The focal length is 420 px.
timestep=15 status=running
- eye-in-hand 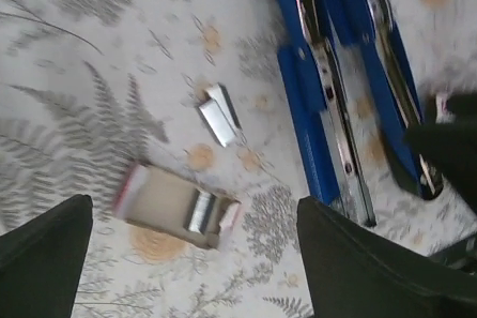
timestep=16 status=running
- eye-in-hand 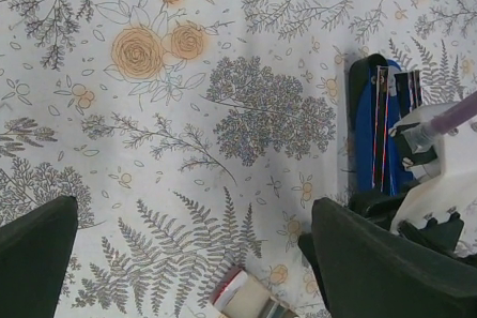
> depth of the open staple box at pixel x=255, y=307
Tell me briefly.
Roughly 0.353 m from the viewpoint.
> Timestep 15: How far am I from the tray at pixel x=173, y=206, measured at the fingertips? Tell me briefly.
The gap is 0.131 m.
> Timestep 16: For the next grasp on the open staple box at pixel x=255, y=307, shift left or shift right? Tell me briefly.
It's right for the open staple box at pixel x=255, y=307.
